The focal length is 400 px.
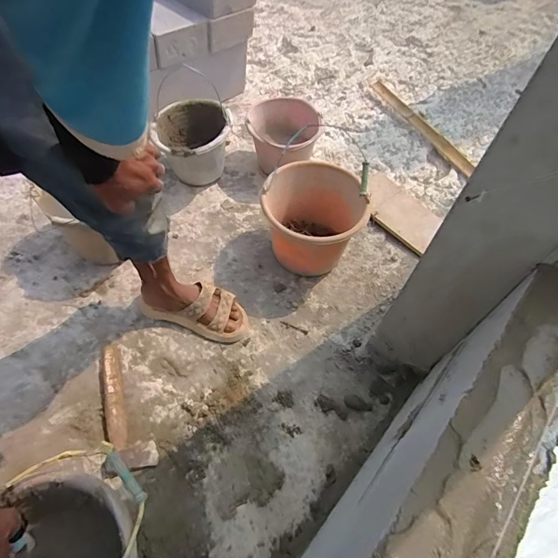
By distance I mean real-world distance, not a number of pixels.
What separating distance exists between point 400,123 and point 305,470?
4.220ft

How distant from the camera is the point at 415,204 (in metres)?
1.24

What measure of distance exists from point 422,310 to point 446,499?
0.41 m

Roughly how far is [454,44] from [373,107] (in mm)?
822

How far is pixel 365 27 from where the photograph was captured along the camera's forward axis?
6.744 feet

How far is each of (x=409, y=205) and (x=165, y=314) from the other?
0.79 m

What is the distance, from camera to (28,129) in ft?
1.54

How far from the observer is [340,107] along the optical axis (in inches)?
61.50

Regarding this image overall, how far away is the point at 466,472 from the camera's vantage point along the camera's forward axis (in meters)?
0.39

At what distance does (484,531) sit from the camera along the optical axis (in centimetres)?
35.4

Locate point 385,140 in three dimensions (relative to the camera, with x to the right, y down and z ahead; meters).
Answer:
(0.381, -0.497, 1.461)

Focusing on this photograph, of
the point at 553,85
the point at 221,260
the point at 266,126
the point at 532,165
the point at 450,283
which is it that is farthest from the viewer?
the point at 266,126

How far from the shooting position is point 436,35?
2.04 m

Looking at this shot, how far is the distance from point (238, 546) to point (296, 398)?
0.29 metres

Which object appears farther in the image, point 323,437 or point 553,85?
point 323,437

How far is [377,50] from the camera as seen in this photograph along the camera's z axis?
1904 mm

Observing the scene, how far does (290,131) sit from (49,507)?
112.4 cm

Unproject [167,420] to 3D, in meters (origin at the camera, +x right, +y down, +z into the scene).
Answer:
(-0.226, 0.287, 0.792)

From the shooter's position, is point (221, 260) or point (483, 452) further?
point (221, 260)

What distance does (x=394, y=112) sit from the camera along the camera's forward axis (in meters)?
1.56

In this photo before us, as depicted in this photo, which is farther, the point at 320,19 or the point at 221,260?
the point at 320,19

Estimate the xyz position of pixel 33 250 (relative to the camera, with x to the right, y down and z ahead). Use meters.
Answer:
(-0.635, -0.073, 1.012)

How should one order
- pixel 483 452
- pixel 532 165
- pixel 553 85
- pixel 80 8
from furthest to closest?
pixel 532 165 → pixel 553 85 → pixel 483 452 → pixel 80 8
